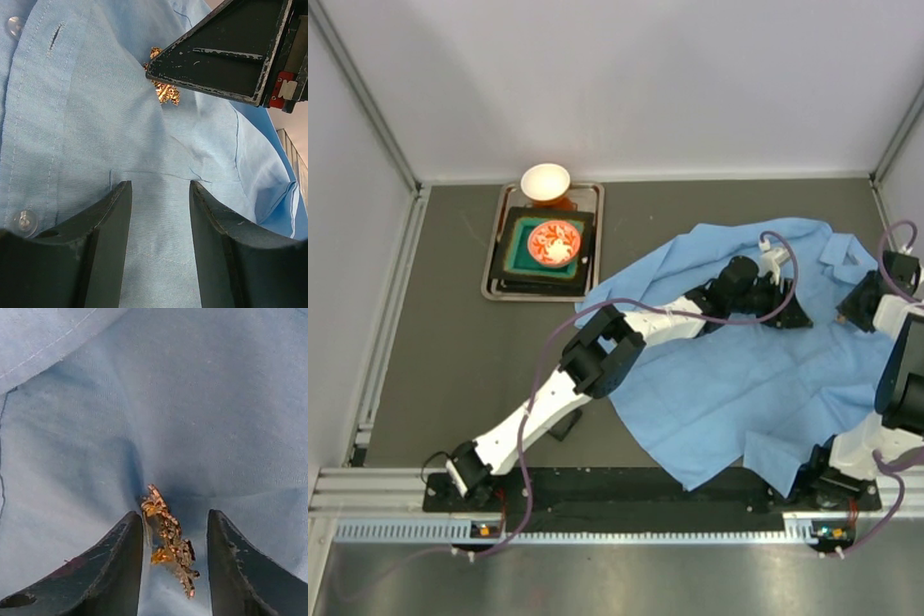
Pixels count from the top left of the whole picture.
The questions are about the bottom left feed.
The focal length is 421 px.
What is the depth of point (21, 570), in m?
0.175
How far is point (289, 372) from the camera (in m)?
0.117
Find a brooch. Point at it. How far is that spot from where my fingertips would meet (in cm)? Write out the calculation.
Where the fingertips would meet: pixel (174, 519), depth ~ 14.9 cm
Brooch: pixel (169, 542), depth ~ 14.6 cm
Ahead = object depth - fingertip depth = 14.6 - 14.9 = -0.3 cm
Right of the fingertips ~ -0.2 cm
Down from the fingertips ~ 0.8 cm
Total distance = sqrt(ahead**2 + right**2 + down**2) = sqrt((-0.3)**2 + (-0.2)**2 + 0.8**2) = 0.9 cm
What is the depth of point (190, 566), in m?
0.150
